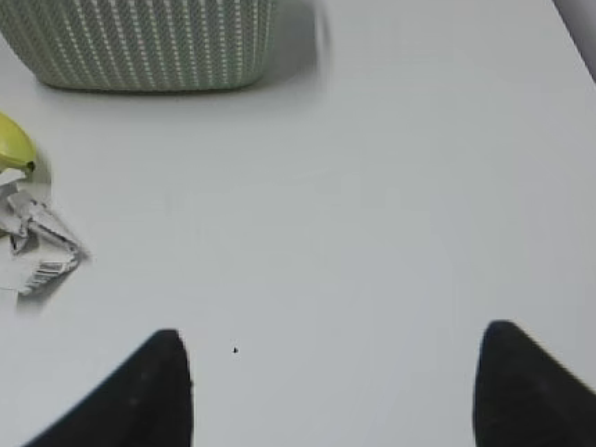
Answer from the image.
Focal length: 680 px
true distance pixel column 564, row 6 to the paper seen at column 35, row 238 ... 48 centimeters
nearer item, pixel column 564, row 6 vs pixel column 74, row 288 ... Pixel column 74, row 288
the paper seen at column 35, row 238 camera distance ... 43 centimeters
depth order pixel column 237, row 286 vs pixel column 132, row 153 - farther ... Pixel column 132, row 153
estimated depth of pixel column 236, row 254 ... 42 centimeters
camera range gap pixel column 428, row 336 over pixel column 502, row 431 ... 27 centimeters
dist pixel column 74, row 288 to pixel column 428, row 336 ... 21 centimeters
